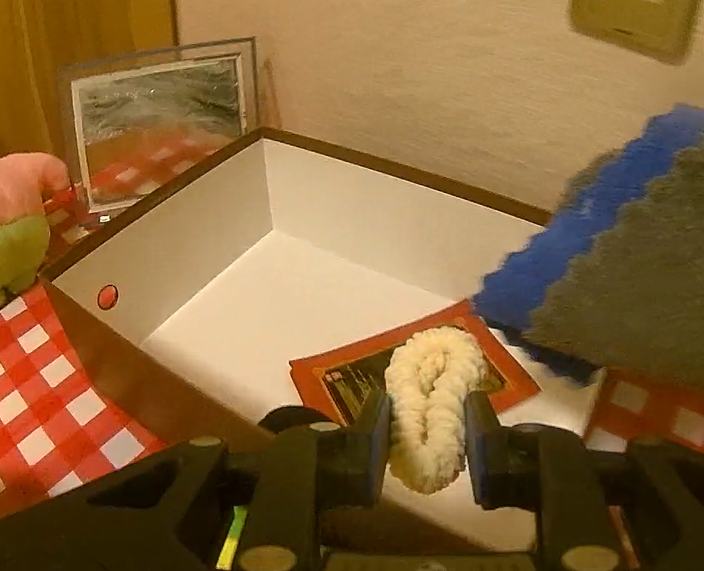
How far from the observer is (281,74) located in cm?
54.6

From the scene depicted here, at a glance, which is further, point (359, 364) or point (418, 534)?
point (359, 364)

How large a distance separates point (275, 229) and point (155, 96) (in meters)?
0.19

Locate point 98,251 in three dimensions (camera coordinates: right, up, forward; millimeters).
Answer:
(-184, 23, 367)

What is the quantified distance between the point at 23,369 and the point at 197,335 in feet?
0.55

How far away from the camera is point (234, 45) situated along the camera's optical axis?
0.51 metres

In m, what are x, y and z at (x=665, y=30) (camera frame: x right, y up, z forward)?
(0.188, 0.158, 0.270)

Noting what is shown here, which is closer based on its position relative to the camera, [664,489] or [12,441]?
[664,489]

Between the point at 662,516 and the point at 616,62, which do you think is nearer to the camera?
the point at 662,516

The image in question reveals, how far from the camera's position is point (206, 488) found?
8.4cm

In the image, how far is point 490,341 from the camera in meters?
0.42

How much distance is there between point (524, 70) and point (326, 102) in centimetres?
22.1

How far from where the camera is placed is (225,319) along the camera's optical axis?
1.497 feet

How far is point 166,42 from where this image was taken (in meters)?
0.64

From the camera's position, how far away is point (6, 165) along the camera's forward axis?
45.6 cm

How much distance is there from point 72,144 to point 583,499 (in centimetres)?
58.1

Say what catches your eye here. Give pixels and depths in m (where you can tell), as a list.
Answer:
- red card (363, 378)
- brown box (208, 238): 0.467 m
- cream fluffy rope toy (433, 393)

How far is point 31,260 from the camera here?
478 millimetres
